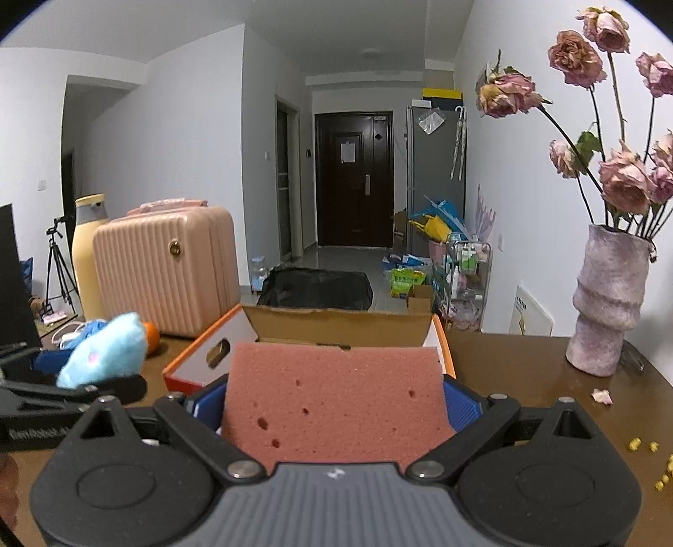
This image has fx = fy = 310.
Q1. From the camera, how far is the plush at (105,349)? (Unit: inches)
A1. 6.1 inches

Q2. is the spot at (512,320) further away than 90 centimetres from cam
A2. yep

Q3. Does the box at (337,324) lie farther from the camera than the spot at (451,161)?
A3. nope

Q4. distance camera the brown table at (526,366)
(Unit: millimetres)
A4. 441 millimetres

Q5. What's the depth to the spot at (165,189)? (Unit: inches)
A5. 106.6 inches

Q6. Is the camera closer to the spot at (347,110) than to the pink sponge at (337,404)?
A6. nope

